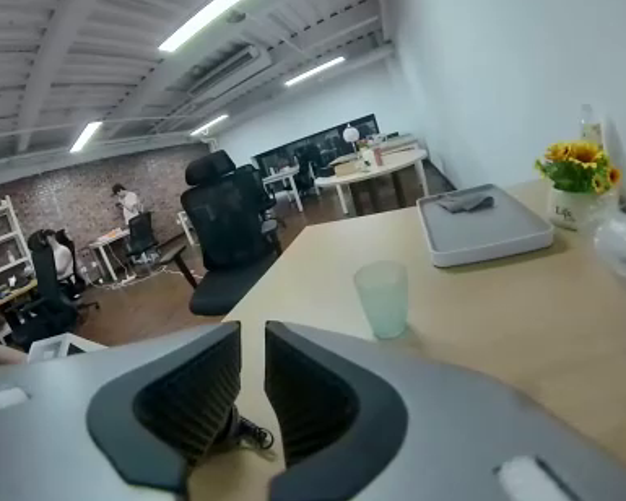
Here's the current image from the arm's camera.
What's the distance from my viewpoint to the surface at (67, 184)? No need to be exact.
Roughly 297 centimeters.
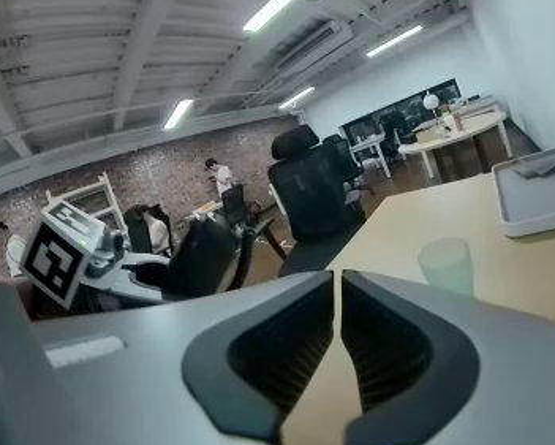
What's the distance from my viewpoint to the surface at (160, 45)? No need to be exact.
Roughly 248 centimeters.
